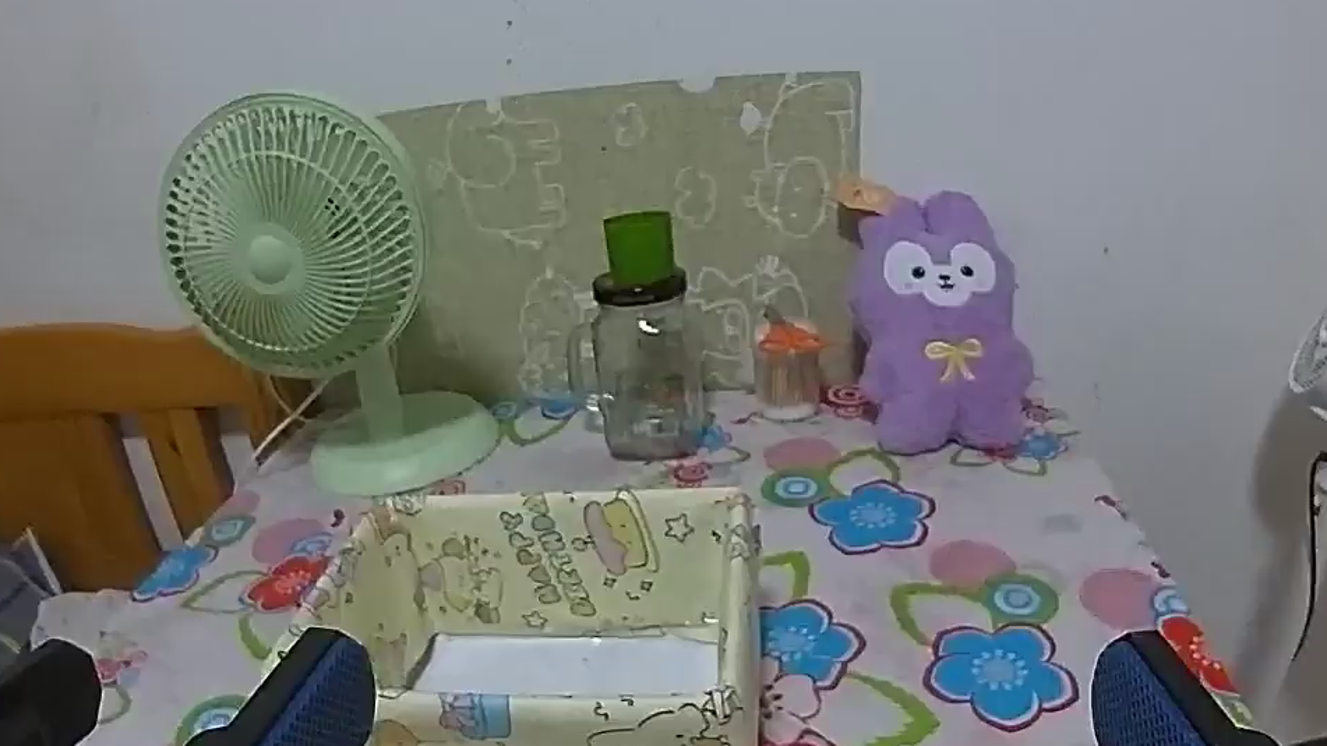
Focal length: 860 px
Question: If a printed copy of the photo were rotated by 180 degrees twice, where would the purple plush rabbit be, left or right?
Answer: right

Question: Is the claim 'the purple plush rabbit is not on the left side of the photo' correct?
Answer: yes

